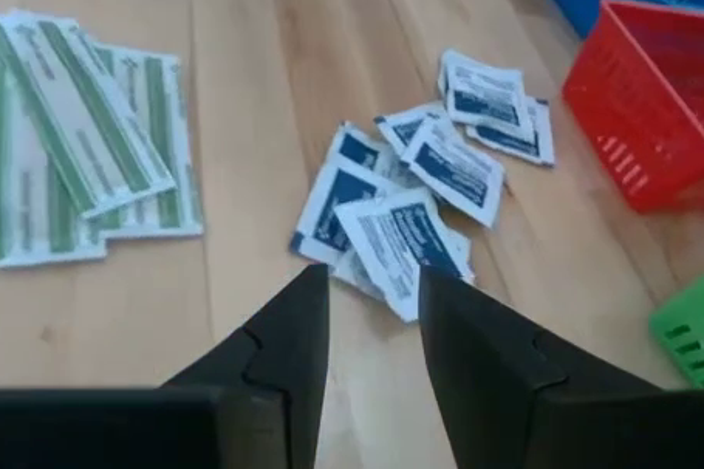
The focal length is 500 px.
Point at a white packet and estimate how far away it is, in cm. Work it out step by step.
Location: (458, 171)
Endpoints: (415, 138), (499, 202)
Size in pixels = √((499 − 415)² + (202 − 138)²) = 106 px
Physical size ≈ 5.0 cm
Depth = focal length × physical size ÷ size in pixels = 500 × 5.0 ÷ 106 = 23.6 cm
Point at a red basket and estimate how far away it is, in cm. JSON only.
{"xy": [692, 87], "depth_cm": 34.0}
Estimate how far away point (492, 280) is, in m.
0.21
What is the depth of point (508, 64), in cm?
31.0
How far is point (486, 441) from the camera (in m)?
0.07
